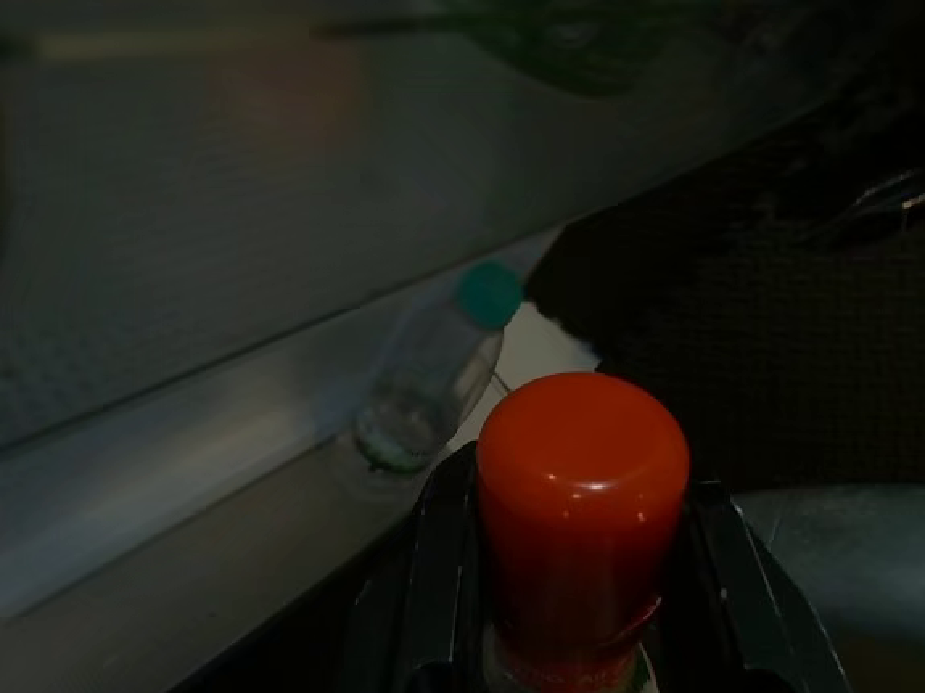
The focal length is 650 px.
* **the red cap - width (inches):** 0.9
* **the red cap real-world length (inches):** 1.5
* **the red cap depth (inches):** 3.0
